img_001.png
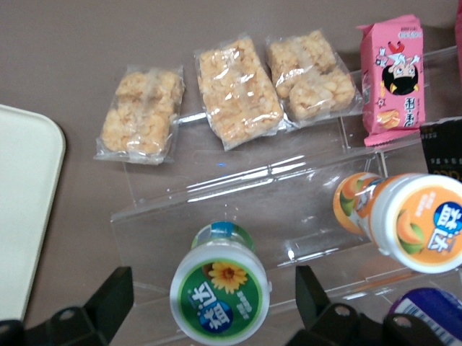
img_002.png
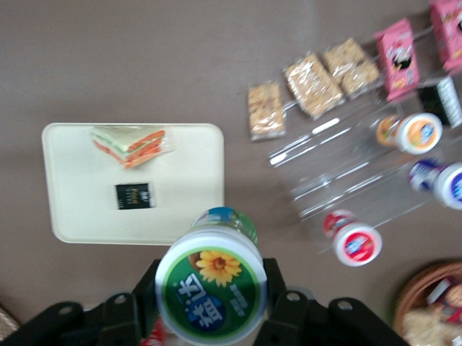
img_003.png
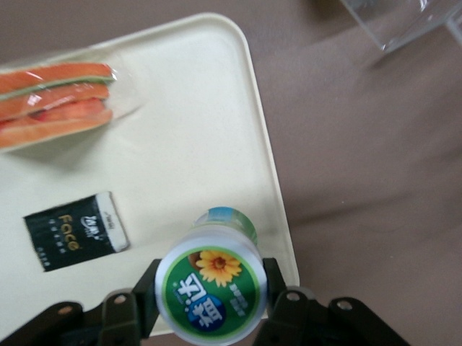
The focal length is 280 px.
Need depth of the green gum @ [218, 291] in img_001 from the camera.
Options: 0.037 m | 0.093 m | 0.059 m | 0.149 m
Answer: 0.149 m
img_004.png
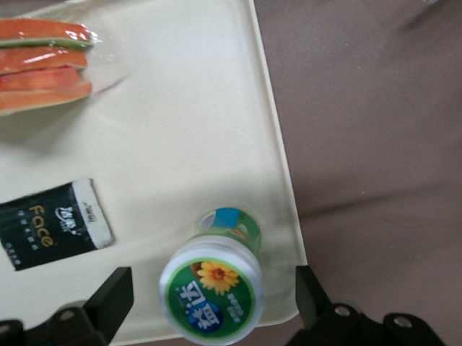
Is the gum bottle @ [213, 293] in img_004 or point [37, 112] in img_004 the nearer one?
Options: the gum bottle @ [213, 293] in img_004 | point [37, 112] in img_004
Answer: the gum bottle @ [213, 293] in img_004
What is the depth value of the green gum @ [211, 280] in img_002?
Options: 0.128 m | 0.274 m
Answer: 0.128 m
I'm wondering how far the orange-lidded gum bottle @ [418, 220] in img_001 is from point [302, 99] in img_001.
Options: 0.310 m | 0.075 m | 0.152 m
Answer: 0.152 m
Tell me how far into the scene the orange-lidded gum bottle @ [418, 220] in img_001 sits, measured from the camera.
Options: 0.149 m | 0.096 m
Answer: 0.149 m
